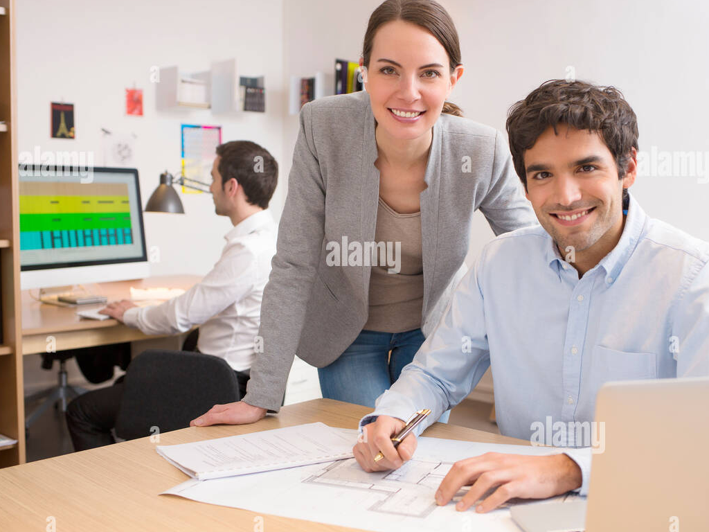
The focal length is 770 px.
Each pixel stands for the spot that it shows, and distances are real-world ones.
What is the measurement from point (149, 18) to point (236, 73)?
1.94 feet

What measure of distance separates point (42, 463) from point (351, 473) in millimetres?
467

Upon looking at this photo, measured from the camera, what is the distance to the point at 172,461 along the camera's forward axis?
117 centimetres

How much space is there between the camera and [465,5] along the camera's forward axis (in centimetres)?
446

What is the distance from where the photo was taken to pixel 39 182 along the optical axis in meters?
2.99

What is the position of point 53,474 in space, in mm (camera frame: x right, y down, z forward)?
(-436, 303, 1115)

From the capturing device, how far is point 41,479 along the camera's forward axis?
1.10 metres

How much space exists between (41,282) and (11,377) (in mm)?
486

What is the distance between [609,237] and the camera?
134 cm

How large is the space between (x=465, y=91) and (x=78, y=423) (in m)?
2.85

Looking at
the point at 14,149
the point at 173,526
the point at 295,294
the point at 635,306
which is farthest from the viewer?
the point at 14,149

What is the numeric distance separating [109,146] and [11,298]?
83.7 inches

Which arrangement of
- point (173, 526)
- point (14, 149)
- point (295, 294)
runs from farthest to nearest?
point (14, 149) → point (295, 294) → point (173, 526)

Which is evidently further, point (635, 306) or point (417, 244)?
point (417, 244)

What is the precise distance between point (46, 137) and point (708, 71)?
10.9 ft

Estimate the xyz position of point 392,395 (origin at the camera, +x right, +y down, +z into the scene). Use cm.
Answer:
(6, 22, 129)

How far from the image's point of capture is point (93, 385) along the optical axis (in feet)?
13.9

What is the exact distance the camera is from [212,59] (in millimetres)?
4999

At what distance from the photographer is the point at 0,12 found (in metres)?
2.43

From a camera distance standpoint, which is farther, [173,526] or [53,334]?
[53,334]

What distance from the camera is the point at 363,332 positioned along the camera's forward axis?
1800mm

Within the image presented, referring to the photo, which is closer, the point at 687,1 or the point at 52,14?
the point at 687,1

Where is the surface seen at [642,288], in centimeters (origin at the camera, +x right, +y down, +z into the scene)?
(47, 4, 125)
